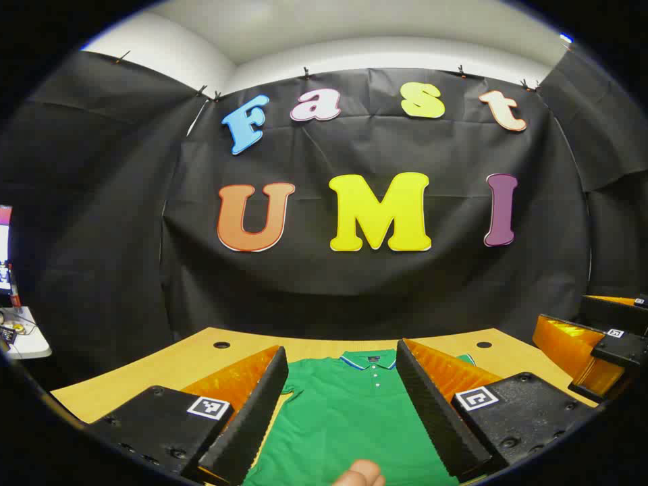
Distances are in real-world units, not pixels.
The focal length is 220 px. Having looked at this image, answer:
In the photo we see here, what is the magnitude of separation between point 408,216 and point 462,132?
1.379ft

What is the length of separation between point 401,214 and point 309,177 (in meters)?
0.34

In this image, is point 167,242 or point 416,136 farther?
point 167,242

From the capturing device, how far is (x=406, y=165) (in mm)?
627

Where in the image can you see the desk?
(179,368)

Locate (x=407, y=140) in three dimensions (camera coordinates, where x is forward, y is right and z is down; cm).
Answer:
(62.2, 27.4, -40.3)

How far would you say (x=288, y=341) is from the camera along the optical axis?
62.1 centimetres

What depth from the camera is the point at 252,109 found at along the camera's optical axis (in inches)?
30.06

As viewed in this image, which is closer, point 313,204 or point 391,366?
point 391,366

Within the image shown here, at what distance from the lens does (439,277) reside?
61.8cm

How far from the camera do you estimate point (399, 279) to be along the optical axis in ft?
2.10

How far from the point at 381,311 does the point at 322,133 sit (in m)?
0.74

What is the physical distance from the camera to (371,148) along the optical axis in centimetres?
65.7

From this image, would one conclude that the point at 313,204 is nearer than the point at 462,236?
No

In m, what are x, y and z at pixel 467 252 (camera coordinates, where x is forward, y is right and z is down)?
(0.587, 0.460, 0.032)

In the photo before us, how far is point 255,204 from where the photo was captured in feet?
2.41

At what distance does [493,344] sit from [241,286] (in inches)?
35.50

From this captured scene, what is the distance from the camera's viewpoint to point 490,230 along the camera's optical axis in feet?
1.80

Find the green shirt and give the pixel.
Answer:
[355,418]
